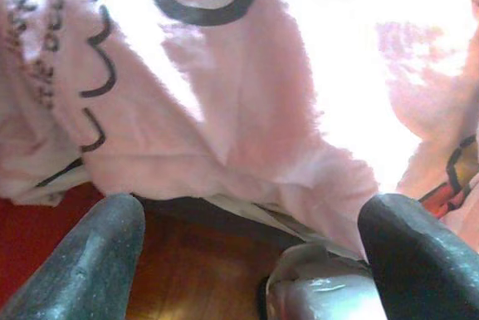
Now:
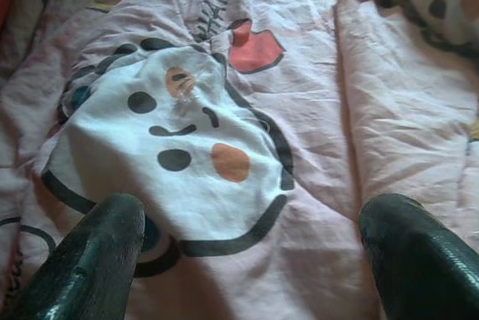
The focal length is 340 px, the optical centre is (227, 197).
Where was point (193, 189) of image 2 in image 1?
out of view
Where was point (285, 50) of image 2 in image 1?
out of view
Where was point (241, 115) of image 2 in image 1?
out of view
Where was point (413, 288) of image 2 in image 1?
on the gripper
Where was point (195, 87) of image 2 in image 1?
out of view
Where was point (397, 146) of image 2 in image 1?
out of view
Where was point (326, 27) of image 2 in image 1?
out of view
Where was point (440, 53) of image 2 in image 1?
out of view
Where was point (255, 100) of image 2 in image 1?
out of view
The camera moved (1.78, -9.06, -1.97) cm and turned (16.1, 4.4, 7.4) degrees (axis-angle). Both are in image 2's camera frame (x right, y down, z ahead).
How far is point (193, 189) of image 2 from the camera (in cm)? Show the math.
Match in image 1: out of view, so can't triangulate
Depth by eye ≈ 23.0 cm
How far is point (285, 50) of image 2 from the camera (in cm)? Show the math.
Match in image 1: out of view, so can't triangulate
Depth by eye ≈ 33.0 cm
